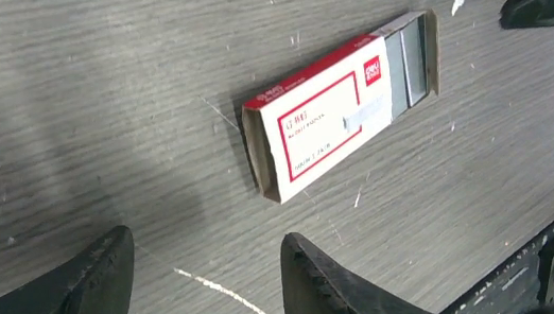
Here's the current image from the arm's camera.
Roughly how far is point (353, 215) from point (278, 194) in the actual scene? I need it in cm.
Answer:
6.7cm
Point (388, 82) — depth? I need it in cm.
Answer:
19.8cm
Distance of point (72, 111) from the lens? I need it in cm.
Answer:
12.4cm
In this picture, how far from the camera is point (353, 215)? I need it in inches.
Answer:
8.8in
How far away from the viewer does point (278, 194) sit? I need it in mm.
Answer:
169mm
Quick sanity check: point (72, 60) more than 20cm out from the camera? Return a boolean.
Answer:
false
